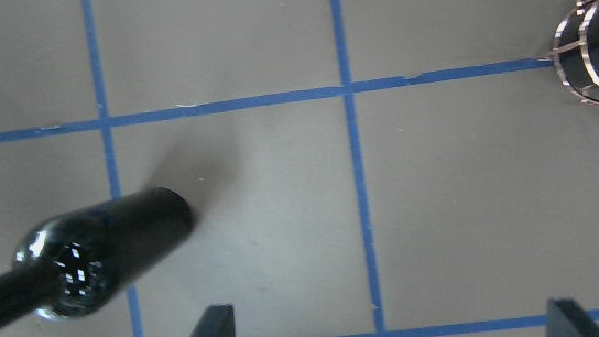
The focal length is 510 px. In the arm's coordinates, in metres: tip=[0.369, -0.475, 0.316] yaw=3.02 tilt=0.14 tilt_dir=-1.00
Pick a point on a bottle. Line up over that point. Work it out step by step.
Bottle: pixel (76, 259)
Where the gripper would land: (394, 190)
Offset right in the image ≈ -0.205 m
Offset up in the image ≈ -0.024 m
Image right, in the arm's axes = (cos(yaw), sin(yaw)) = (cos(3.02), sin(3.02)) = (-0.993, 0.121)
Image up, in the arm's axes = (-sin(yaw), cos(yaw)) = (-0.121, -0.993)
Move = offset right × image right + offset up × image up = -0.205 × (-0.993, 0.121) + (-0.024) × (-0.121, -0.993) = (0.206, -0.001) m
Goal = tip + move = (0.369, -0.475) + (0.206, -0.001) = (0.575, -0.476) m
Distance to move = √(0.206² + (-0.001)²) = 0.206 m
Lined up to begin with (within 0.02 m)? 0.206 ≥ 0.02, so no
